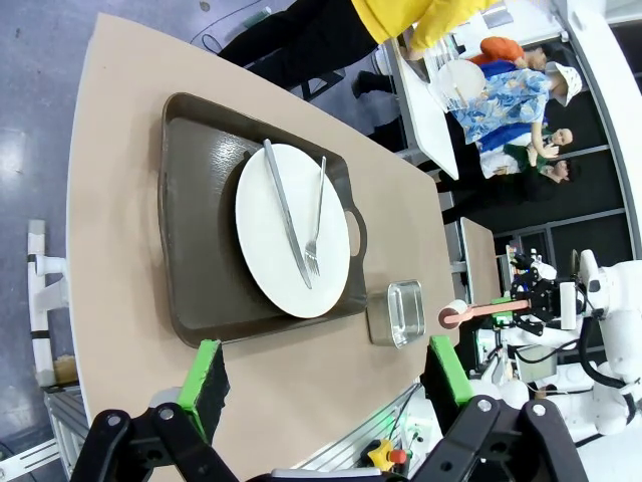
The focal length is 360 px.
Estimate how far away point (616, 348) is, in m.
0.494
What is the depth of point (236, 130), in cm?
46.4
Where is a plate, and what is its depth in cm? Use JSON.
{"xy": [266, 250], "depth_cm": 46.7}
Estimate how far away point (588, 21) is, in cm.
287.2
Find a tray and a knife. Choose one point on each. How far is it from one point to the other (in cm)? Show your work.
Tray: at (217, 301), depth ~ 40.8 cm
Knife: at (295, 246), depth ~ 51.5 cm
Gap in the image plane ~ 10.5 cm
Depth gap = 51.5 - 40.8 = 10.7 cm
Total distance = sqrt(gap in the image plane**2 + depth gap**2) = sqrt(10.5**2 + 10.7**2) = 15.0 cm
